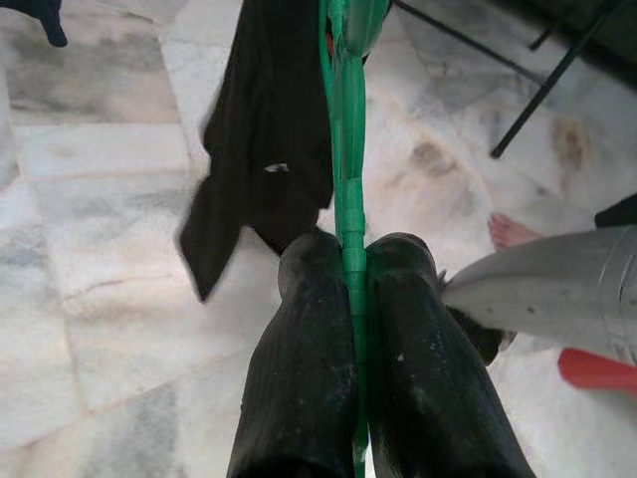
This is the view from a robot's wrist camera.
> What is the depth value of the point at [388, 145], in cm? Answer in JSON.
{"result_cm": 90.3}
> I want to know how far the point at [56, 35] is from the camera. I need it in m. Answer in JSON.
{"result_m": 0.768}
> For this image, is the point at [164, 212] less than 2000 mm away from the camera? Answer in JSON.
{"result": true}
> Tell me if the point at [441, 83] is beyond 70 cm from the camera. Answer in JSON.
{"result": true}
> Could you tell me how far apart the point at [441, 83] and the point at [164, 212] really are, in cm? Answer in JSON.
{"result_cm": 73.3}
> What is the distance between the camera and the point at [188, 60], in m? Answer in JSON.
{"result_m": 0.879}
